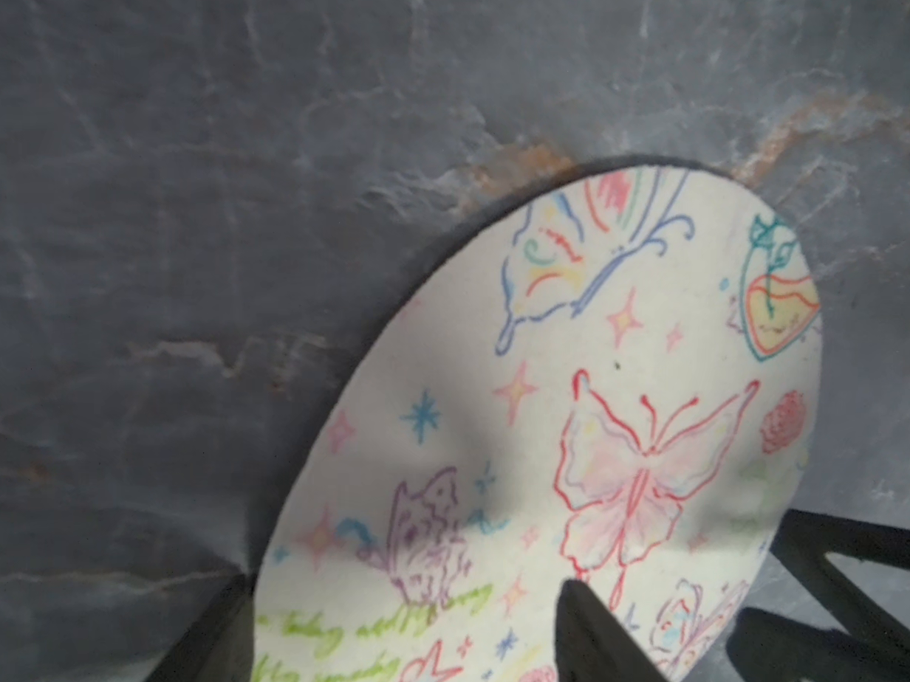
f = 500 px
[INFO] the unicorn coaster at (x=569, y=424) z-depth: 0.112 m
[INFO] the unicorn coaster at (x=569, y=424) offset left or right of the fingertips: Right: 0.041 m
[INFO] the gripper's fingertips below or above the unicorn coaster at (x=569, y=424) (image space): Below
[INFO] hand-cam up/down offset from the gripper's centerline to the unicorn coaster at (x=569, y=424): Up: 0.020 m
